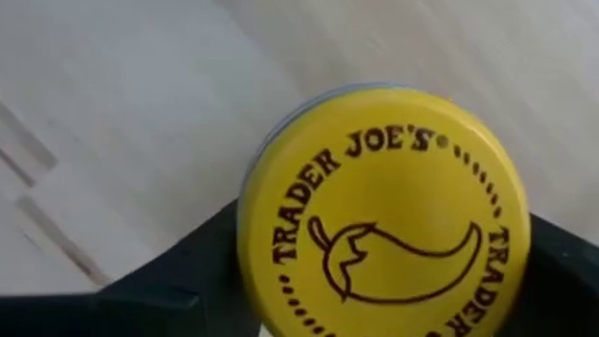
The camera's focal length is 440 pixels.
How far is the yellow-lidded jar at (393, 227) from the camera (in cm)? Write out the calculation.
Actual size ≈ 4.7 cm
Edge pixels: (239, 227), (529, 227)
Size in the image = 529 - 239 = 290 px
Distance = focal length · actual size / size in the image = 440 · 4.7 / 290 = 7.1 cm
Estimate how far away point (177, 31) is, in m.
0.17
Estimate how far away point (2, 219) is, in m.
0.31
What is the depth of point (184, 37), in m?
0.17
